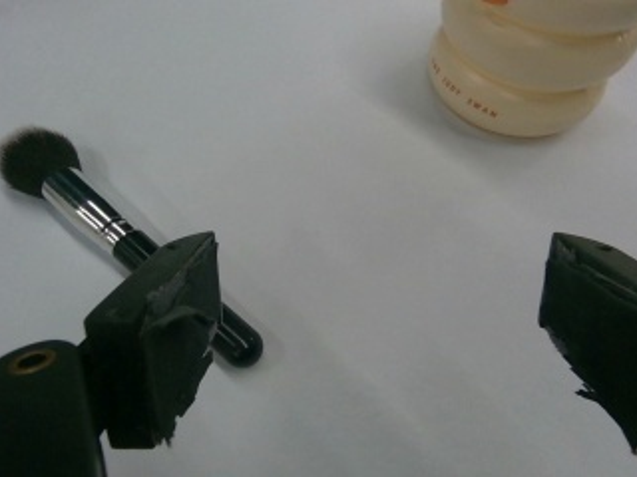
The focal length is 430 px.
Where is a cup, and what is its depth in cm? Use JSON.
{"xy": [526, 76], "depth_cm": 21.0}
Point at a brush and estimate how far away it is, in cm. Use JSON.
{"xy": [88, 203], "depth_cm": 19.4}
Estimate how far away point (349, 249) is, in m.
0.209
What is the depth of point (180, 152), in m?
0.236
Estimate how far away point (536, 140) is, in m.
0.250
